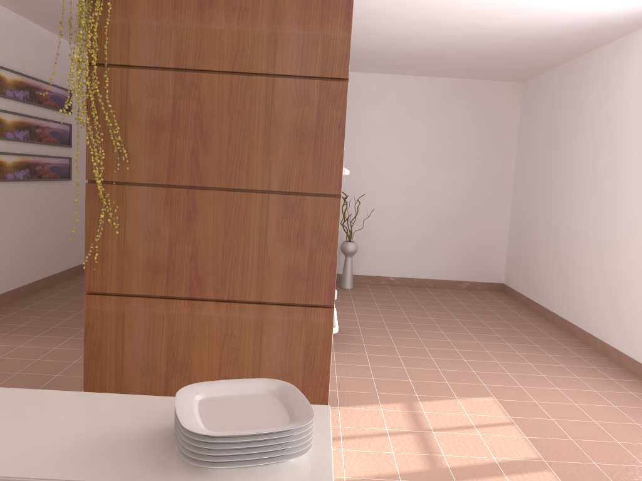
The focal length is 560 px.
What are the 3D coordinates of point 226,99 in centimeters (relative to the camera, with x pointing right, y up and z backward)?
(-33, 49, -192)

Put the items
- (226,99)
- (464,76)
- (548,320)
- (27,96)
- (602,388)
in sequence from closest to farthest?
(226,99) → (602,388) → (27,96) → (548,320) → (464,76)

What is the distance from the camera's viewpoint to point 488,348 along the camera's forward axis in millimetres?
4366

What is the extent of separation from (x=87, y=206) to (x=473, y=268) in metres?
5.53

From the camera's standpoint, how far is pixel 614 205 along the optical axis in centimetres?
437

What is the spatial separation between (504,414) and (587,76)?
3319 millimetres

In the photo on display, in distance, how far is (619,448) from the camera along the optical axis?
110 inches

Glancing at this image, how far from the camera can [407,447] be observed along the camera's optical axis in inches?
105

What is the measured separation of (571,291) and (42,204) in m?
5.05

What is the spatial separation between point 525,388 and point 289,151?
2.48 m

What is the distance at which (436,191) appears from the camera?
666 centimetres

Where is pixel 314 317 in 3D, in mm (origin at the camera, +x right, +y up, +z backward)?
(-24, -277, -2008)

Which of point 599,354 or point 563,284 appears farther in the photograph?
point 563,284

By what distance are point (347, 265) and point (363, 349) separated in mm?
2280

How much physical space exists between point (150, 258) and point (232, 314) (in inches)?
13.9

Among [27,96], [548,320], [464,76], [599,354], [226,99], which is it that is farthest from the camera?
[464,76]

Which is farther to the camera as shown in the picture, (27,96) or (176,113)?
(27,96)

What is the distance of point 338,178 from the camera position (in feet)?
6.40

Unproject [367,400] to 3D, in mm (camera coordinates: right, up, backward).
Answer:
(265, -922, -3199)

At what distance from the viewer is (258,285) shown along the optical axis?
1995 mm

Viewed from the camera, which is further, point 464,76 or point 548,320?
point 464,76

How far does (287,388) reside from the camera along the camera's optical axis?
3.42 ft

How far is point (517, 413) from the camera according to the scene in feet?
10.3
